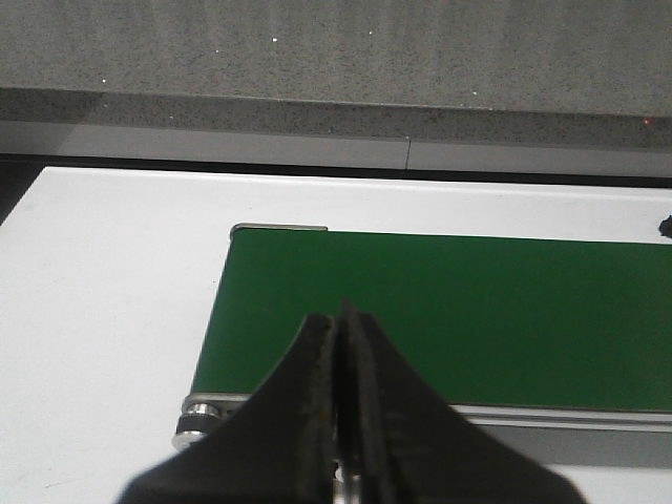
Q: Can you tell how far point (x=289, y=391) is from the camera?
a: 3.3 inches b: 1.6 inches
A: a
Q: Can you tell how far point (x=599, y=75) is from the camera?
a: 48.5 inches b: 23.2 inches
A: b
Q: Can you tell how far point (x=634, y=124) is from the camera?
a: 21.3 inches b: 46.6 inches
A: a
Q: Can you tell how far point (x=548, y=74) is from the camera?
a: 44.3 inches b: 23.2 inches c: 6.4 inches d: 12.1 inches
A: b
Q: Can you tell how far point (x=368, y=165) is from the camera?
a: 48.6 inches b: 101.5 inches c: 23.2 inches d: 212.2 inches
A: c
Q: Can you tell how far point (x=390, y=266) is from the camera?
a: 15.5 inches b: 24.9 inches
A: a
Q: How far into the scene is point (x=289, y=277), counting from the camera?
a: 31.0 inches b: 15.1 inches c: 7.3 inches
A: b
